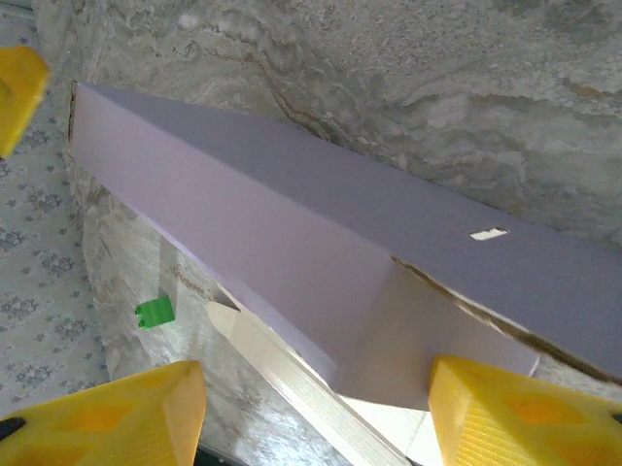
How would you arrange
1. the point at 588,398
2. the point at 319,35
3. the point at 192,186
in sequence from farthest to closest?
the point at 319,35 → the point at 192,186 → the point at 588,398

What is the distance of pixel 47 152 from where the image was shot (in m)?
0.680

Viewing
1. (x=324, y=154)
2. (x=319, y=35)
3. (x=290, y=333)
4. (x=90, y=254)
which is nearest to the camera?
(x=290, y=333)

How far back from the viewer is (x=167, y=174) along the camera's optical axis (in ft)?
0.453

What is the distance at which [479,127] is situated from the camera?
0.198m

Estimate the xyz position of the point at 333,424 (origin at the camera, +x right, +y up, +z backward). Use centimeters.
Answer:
(1.7, -15.4, -30.3)

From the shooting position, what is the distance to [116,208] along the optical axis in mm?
531

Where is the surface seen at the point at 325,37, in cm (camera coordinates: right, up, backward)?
(0.9, 13.2, -25.4)

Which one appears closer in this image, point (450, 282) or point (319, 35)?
point (450, 282)

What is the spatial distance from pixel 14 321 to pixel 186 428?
0.714m

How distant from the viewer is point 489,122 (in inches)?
7.64

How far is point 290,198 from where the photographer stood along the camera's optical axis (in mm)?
101

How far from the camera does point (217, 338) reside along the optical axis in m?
0.403

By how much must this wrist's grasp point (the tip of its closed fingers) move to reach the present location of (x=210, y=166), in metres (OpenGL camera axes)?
(-0.034, 0.057, -0.029)

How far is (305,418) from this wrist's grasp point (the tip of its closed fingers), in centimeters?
26.3

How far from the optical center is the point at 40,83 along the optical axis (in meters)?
0.205

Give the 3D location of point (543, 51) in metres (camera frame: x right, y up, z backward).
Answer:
(0.107, 0.084, -0.174)

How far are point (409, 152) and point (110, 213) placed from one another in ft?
1.562

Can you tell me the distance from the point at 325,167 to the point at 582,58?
4.85 inches

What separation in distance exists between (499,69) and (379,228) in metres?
0.141

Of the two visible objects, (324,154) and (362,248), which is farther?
(324,154)

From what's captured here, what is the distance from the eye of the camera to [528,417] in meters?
0.072

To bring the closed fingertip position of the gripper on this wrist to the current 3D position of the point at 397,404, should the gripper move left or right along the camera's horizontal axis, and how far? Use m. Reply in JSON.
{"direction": "right", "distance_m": 0.020}

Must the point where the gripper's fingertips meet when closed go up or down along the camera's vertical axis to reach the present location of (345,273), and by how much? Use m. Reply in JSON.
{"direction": "up", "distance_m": 0.026}

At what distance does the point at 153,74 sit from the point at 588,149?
40.6 cm

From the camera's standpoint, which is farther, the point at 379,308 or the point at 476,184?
the point at 476,184

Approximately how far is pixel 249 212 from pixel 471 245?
2.64 inches
